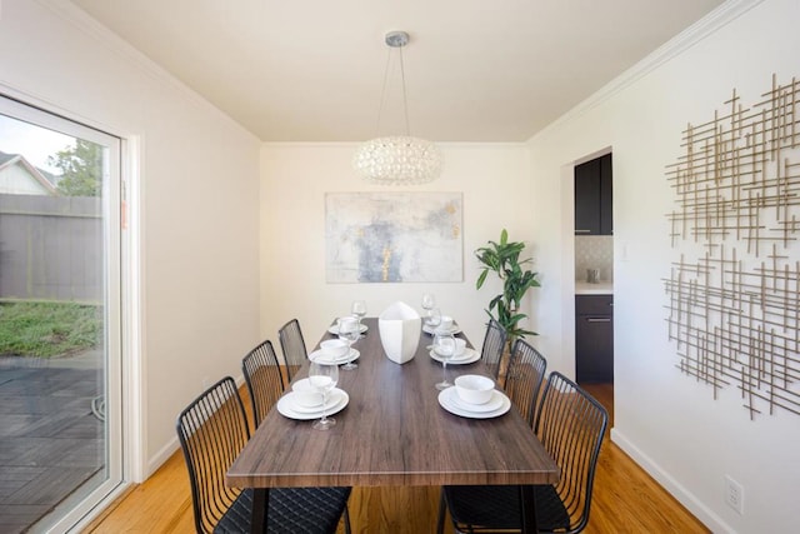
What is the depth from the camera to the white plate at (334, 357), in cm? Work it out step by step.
Edge pixels: (308, 357), (359, 356)
Physical size across the line of sight ≈ 28.4 cm
Apparent size = √((359 − 308)² + (357 − 356)²) = 51 px
Focal length ≈ 340 px
Distance from the camera = focal length × physical size ÷ apparent size = 340 × 28.4 ÷ 51 = 189.3 cm
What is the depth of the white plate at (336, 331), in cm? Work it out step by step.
Edge pixels: (327, 329), (368, 329)
Physical size across the line of sight ≈ 29.3 cm
Apparent size = 368 − 327 = 41 px
Distance from the camera = focal length × physical size ÷ apparent size = 340 × 29.3 ÷ 41 = 243.0 cm
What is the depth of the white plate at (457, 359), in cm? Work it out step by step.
Edge pixels: (430, 358), (480, 354)
Physical size across the line of sight ≈ 27.8 cm
Apparent size = √((480 − 430)² + (358 − 354)²) = 50 px
Distance from the camera = focal length × physical size ÷ apparent size = 340 × 27.8 ÷ 50 = 189.0 cm
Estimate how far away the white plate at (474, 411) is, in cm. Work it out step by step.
Edge pixels: (437, 400), (511, 406)
Physical size across the line of sight ≈ 29.2 cm
Apparent size = √((511 − 437)² + (406 − 400)²) = 74 px
Distance from the camera = focal length × physical size ÷ apparent size = 340 × 29.2 ÷ 74 = 134.2 cm
